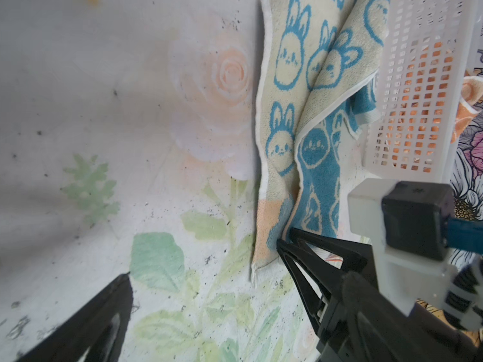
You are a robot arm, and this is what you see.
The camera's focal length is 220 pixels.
| gap fingertips the towel at <325, 16> | 9.1 inches. |
| the white basket at <436, 7> horizontal offset from tool tip | Right: 10.7 inches. |
| gripper advance to level with the white basket at <436, 7> | 11.2 inches. |
